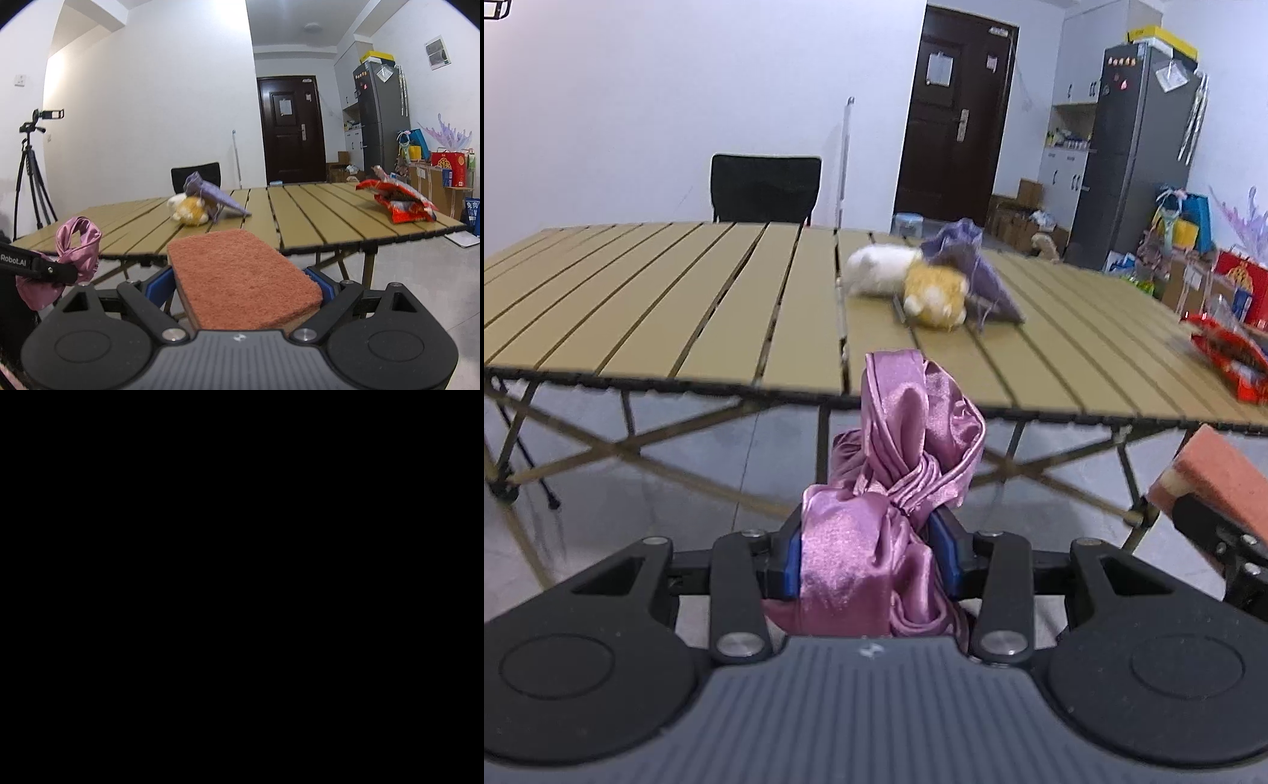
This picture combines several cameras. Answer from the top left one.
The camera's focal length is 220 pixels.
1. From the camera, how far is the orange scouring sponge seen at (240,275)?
Roughly 11.0 cm.
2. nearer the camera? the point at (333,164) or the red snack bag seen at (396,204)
Closer: the red snack bag seen at (396,204)
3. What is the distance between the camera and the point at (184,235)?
It's roughly 36.8 cm from the lens.
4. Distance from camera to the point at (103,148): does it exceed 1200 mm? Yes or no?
yes
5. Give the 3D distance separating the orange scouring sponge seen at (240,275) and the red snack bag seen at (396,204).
Around 33.9 cm, point to point.
